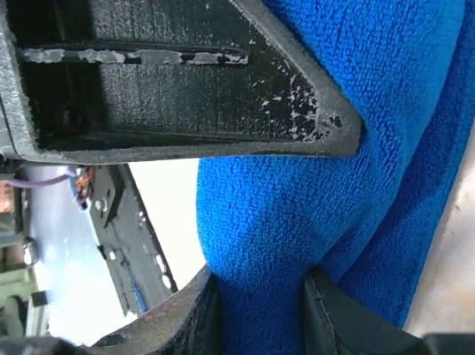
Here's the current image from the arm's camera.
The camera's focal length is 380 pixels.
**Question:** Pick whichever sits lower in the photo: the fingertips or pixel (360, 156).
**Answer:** the fingertips

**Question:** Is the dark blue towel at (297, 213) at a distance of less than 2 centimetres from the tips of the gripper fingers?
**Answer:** no

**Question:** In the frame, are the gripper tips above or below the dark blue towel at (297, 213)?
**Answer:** below

